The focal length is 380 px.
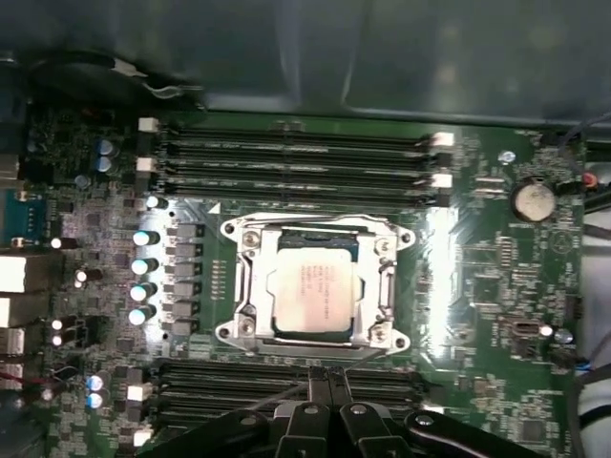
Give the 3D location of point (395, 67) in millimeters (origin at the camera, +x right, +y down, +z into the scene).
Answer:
(35, -65, 146)

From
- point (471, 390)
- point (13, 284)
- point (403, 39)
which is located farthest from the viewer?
point (471, 390)

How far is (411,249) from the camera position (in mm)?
202

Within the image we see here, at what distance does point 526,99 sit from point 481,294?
0.099 meters

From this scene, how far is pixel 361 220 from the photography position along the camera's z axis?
0.200 metres

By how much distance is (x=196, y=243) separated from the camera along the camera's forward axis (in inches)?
7.87

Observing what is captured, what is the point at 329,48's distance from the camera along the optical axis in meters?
0.135

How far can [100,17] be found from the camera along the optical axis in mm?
126

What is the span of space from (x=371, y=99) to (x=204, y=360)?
0.524 feet

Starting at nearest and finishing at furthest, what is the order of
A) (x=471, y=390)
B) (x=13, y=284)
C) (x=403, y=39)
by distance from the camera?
(x=403, y=39) → (x=13, y=284) → (x=471, y=390)

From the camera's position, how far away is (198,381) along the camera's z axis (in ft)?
0.652

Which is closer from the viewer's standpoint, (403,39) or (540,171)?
(403,39)

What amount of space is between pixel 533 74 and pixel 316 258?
0.399 feet

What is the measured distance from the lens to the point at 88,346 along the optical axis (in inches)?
7.67

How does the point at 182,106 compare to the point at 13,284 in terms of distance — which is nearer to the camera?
the point at 13,284

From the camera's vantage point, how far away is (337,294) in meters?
0.194

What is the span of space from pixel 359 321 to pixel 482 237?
0.081 meters

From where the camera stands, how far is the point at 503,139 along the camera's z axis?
0.203 metres

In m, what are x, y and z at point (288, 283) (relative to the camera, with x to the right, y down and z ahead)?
(-0.009, 0.026, 0.194)

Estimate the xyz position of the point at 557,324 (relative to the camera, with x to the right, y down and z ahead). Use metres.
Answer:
(0.136, 0.050, 0.202)

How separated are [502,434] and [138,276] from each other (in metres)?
0.214

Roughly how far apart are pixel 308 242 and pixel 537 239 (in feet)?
0.407

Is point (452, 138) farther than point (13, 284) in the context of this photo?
Yes
